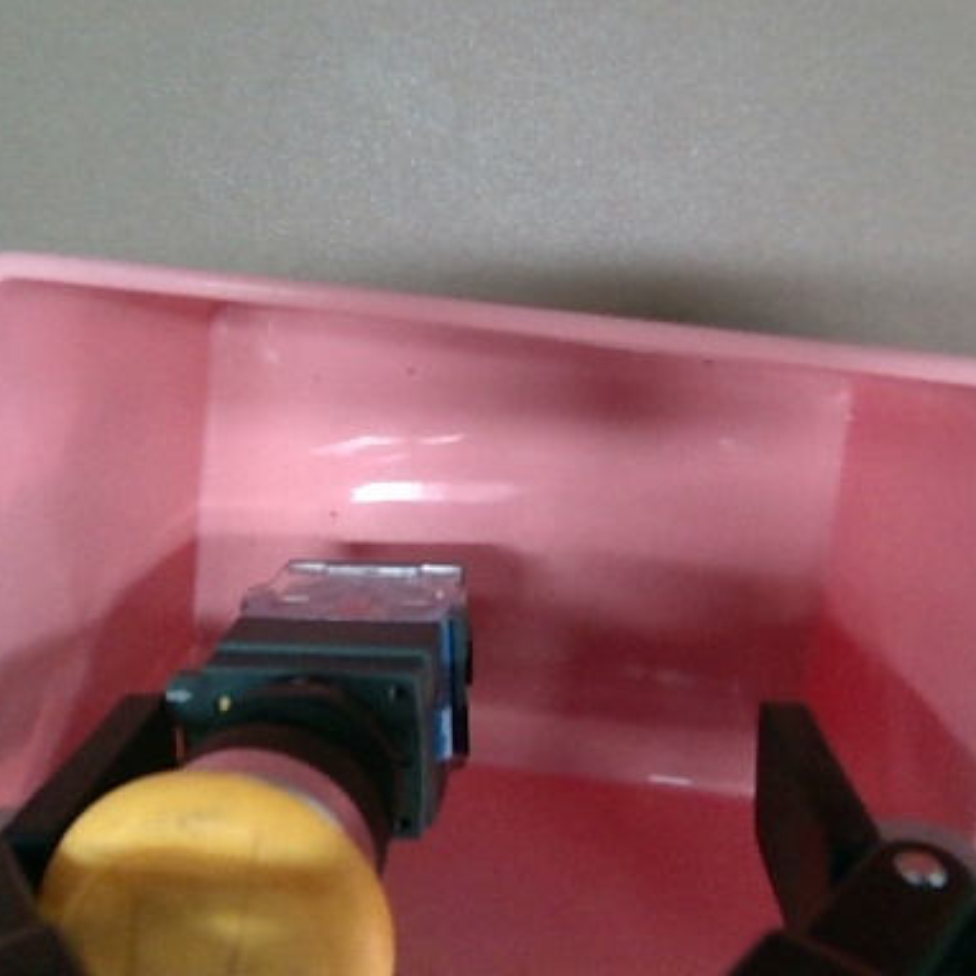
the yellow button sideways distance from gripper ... 2.2 centimetres left
